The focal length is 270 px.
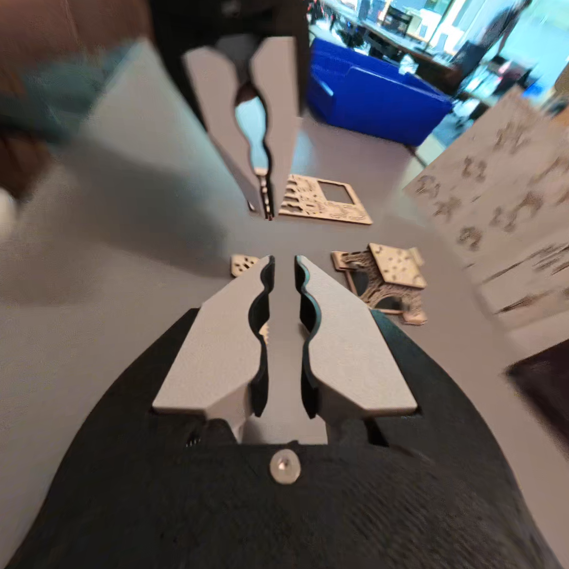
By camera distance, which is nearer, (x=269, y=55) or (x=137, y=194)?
(x=269, y=55)

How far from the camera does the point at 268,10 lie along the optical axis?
146mm

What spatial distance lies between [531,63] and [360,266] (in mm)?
5132

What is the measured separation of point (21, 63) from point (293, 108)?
0.825 ft

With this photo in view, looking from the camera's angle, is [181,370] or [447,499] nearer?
[447,499]

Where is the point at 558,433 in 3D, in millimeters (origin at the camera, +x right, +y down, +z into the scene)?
(239, 130, 233)

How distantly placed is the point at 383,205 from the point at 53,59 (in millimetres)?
396

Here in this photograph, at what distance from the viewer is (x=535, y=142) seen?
0.320m

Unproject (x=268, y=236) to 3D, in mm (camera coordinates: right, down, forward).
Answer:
(-16, -50, 275)

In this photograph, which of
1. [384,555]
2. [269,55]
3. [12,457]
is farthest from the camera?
[269,55]

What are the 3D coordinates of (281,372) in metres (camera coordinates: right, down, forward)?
(-0.002, 0.062, 0.190)

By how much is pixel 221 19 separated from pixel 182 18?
0.021m

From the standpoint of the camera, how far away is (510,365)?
269 mm

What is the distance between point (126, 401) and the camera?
6.5 cm

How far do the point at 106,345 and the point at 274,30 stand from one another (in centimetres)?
21.0

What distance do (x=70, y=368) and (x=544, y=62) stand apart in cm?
687.6

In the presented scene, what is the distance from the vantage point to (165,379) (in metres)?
0.070

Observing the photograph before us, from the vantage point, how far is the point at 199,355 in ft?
0.252

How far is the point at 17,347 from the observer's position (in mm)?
149

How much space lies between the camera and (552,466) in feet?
0.705

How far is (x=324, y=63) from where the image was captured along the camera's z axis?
24.53 inches

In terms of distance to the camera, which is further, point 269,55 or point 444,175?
point 444,175

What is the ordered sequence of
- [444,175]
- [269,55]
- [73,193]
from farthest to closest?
1. [444,175]
2. [73,193]
3. [269,55]
